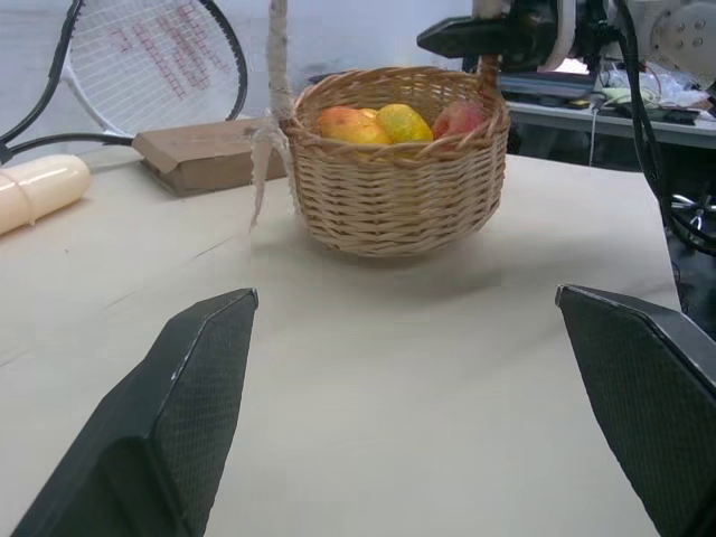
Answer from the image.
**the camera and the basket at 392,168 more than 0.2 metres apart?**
yes

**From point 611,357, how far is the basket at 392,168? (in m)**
0.246 metres

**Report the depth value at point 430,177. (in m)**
0.317 metres

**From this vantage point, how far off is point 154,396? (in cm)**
6.1 centimetres

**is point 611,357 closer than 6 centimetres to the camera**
no

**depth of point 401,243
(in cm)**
34.6 centimetres

